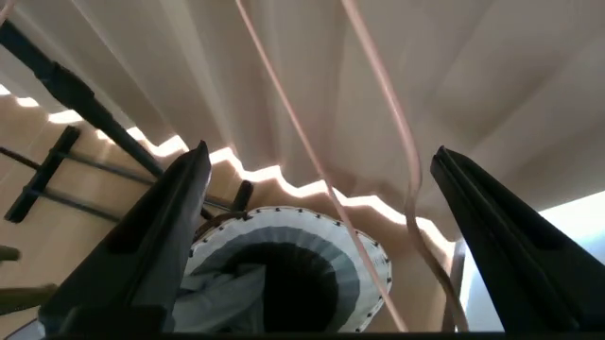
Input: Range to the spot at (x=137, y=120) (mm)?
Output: 1065 millimeters, roughly.
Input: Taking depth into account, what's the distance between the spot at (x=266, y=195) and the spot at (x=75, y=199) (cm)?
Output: Somewhere around 69.3 centimeters.
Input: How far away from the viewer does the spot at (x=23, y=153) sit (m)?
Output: Its depth is about 1.148 meters.
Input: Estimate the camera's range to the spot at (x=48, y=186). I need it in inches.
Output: Around 43.7 inches.
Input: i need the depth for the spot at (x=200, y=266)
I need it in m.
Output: It's about 0.707 meters away.
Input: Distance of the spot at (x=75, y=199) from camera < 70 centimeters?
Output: Nope.
